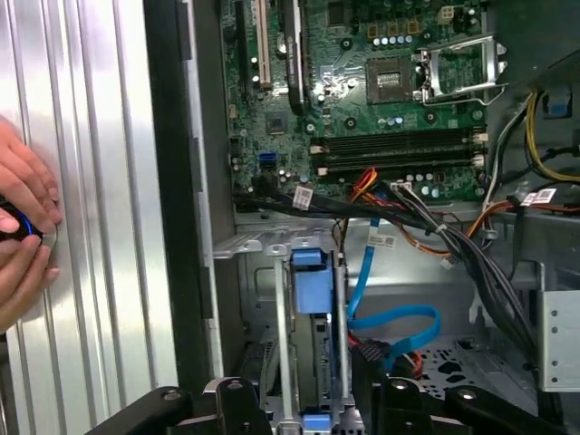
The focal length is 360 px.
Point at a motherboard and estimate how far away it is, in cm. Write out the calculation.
Location: (324, 76)
Edges: (227, 101), (478, 101)
Span in pixels = 478 - 227 = 251 px
Real span ≈ 23.8 cm
Depth = focal length × real span / span in pixels = 360 × 23.8 / 251 = 34.1 cm
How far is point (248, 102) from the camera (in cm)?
35.3
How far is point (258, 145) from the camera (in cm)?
35.6
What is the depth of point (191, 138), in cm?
20.9
